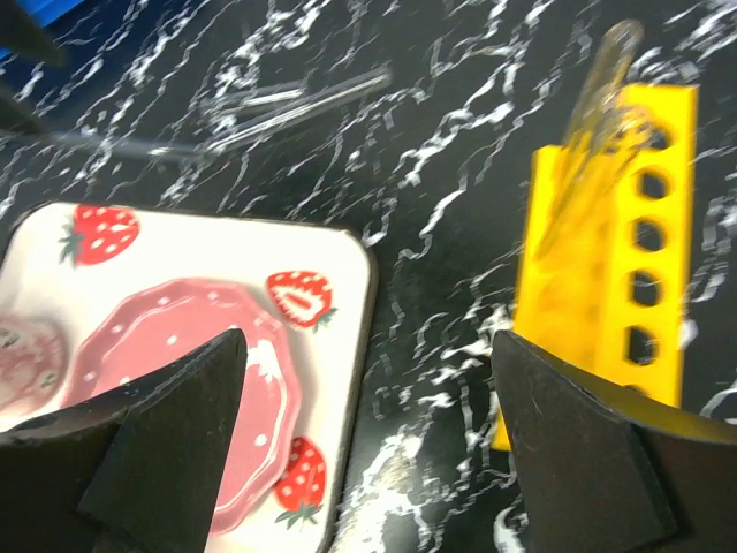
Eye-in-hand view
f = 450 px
How far away from the fingertips is the strawberry-print tray at (75, 259)? Use cm. Number only.
=> 38.2
Say the depth of the yellow holed plastic rack at (579, 311). Use cm. Number only.
=> 31.5
How far sideways must you move the gripper to be aligned with the yellow holed plastic rack at (579, 311)? Use cm. Number only. Use signs: + is left.
=> -14.7
